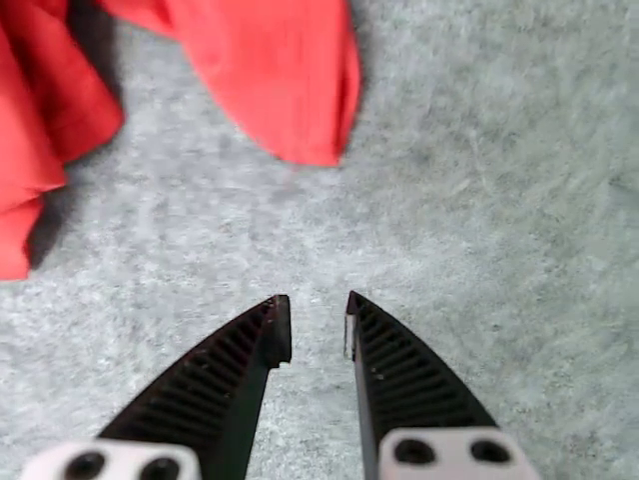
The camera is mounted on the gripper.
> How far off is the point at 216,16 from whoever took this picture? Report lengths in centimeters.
Estimated at 11.3 cm.
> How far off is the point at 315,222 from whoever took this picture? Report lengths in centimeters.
Estimated at 16.3 cm.
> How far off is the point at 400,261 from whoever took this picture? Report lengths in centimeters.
Estimated at 16.8 cm.
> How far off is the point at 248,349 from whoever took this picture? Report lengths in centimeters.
Estimated at 10.8 cm.
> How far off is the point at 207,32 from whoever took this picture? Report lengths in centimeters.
Estimated at 11.7 cm.
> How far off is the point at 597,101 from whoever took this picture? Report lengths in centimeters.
Estimated at 14.9 cm.
